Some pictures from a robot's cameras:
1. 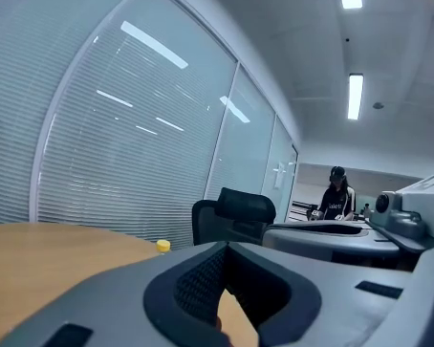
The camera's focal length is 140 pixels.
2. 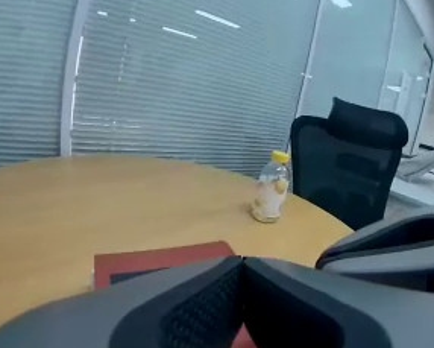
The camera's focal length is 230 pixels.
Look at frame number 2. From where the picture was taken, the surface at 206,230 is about 47.8 cm away.
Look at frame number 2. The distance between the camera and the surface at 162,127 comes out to 88.3 cm.
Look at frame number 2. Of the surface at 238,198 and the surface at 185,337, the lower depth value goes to the surface at 185,337.
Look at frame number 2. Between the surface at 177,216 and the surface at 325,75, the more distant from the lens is the surface at 325,75.
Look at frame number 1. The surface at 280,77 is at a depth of 209.7 cm.
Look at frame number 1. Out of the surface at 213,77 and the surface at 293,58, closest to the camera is the surface at 213,77.
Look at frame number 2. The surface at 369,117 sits 72.8 cm from the camera.
